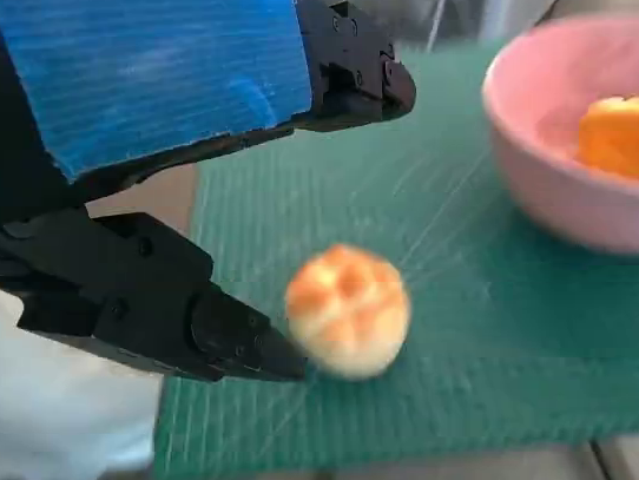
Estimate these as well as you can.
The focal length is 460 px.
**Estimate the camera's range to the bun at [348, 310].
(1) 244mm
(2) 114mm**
(1) 244mm

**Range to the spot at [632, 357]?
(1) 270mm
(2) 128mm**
(1) 270mm

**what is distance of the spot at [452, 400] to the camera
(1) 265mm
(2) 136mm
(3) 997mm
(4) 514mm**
(1) 265mm

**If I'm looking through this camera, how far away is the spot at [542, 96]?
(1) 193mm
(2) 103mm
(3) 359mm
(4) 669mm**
(3) 359mm

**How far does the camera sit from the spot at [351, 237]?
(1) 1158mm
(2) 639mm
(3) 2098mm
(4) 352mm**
(4) 352mm

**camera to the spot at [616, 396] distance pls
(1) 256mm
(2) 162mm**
(1) 256mm

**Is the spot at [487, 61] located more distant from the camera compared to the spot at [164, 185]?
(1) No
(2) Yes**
(2) Yes

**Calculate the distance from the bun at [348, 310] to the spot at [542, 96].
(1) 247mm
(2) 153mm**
(1) 247mm

